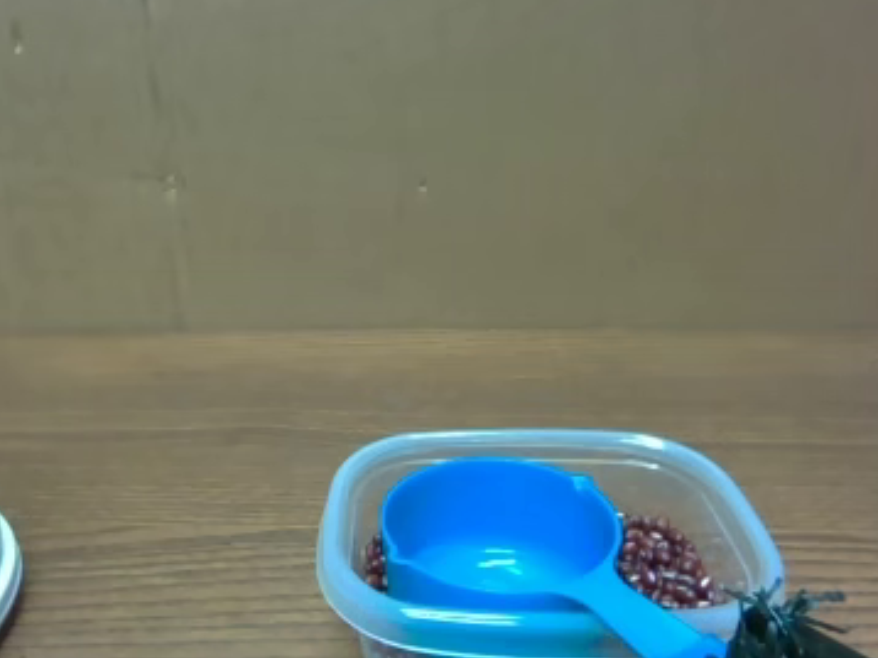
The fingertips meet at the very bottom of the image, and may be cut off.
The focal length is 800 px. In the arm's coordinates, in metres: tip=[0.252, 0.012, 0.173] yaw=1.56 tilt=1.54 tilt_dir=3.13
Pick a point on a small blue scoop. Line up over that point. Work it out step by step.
Small blue scoop: at (499, 526)
Where the gripper would land: below the picture
Gap right in the picture ≈ 0.059 m
Gap up in the picture ≈ 0.198 m
Picture right, in the arm's axes = (cos(yaw), sin(yaw)) = (cos(1.56), sin(1.56)) = (0.011, 1.000)
Picture up, in the arm's axes = (-sin(yaw), cos(yaw)) = (-1.000, 0.011)
Move = gap right × picture right + gap up × picture up = 0.059 × (0.011, 1.000) + 0.198 × (-1.000, 0.011) = (-0.197, 0.061) m
Target = tip + move = (0.252, 0.012) + (-0.197, 0.061) = (0.055, 0.073) m
Distance to move = √((-0.197)² + 0.061²) = 0.206 m
Already lined up (within 0.02 m)? 0.206 ≥ 0.02, so no
